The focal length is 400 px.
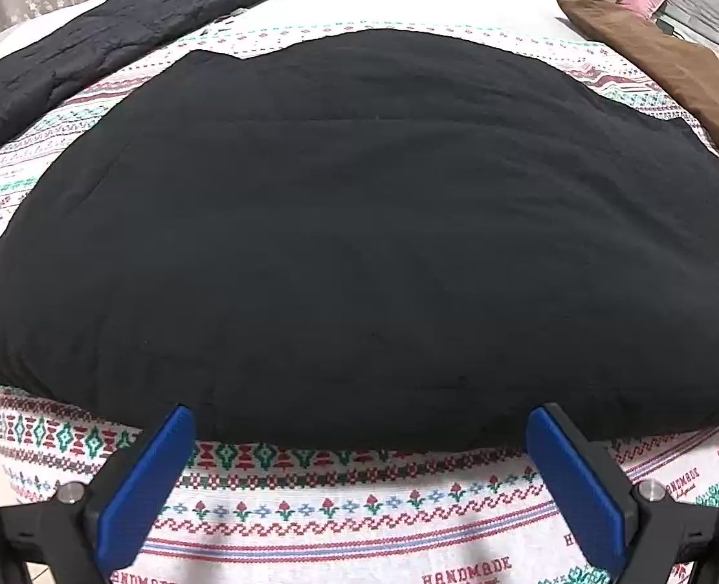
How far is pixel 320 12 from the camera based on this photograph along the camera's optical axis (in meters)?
0.525

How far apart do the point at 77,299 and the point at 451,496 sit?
198 mm

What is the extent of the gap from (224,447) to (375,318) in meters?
0.097

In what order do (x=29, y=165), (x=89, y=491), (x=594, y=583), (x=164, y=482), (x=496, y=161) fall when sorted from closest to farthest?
(x=89, y=491) < (x=164, y=482) < (x=594, y=583) < (x=496, y=161) < (x=29, y=165)

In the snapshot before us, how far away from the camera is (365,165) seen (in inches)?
8.33

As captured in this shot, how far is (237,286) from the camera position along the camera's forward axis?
162mm

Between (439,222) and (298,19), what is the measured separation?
52.5 cm

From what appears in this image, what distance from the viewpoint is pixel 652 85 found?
0.404m

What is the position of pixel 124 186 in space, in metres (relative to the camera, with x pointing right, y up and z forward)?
(-0.139, 0.063, 0.201)

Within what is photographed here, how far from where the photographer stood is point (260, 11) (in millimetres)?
543

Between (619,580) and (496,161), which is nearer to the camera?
(619,580)

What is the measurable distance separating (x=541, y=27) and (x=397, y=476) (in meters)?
0.736

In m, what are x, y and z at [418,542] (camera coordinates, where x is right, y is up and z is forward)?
(0.027, -0.113, 0.153)

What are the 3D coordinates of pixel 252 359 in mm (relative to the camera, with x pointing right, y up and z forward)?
(-42, -26, 150)

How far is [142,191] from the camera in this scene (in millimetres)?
201

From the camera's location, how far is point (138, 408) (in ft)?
0.481

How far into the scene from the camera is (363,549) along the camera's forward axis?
0.493 feet

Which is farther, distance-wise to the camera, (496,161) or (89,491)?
(496,161)

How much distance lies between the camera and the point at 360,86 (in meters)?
0.271

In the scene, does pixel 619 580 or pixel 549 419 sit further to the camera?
pixel 549 419

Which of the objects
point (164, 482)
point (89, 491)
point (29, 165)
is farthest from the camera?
point (29, 165)

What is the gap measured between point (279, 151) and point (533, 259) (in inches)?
5.89
